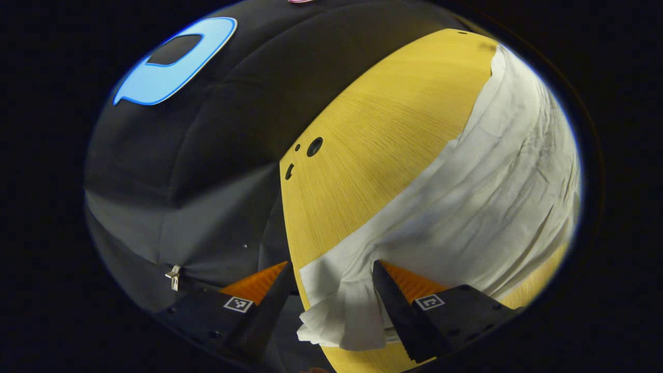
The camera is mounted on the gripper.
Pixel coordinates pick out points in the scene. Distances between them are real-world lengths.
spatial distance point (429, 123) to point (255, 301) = 28 cm
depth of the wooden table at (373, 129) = 26 cm
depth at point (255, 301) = 7 cm
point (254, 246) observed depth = 44 cm
